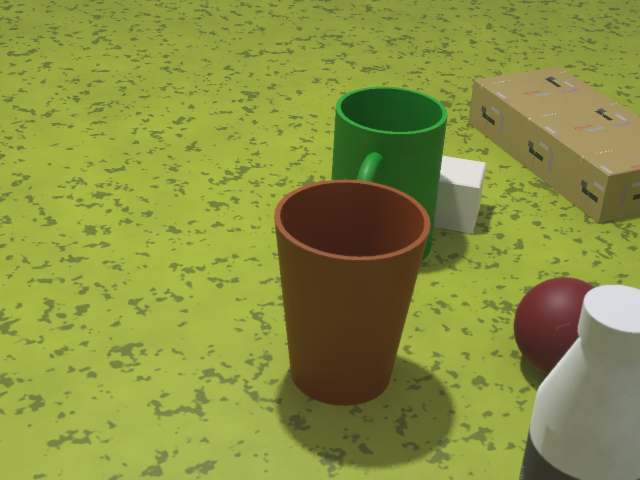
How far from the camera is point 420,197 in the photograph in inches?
26.29

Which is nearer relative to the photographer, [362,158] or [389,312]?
[389,312]

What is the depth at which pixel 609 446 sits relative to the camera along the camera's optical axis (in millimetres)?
390

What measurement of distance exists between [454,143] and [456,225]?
0.14m

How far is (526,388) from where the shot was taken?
1.947ft

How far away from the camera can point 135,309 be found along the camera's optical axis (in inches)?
25.15

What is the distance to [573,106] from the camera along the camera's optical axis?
0.83 metres

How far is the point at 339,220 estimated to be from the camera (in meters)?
0.58

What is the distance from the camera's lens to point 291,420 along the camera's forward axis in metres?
0.56

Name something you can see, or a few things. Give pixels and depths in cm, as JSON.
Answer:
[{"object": "cup", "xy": [347, 292], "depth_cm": 52.2}]

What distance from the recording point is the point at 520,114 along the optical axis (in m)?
0.81

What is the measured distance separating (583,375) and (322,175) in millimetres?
427

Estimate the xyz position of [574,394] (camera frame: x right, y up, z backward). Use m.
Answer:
(0.095, -0.058, -0.394)

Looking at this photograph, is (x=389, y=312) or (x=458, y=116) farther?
(x=458, y=116)

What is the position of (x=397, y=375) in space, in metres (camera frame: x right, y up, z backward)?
(0.044, -0.077, -0.598)

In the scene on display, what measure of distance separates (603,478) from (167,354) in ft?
0.93

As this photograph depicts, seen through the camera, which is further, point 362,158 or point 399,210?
point 362,158

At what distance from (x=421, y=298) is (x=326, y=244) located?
10.3 centimetres
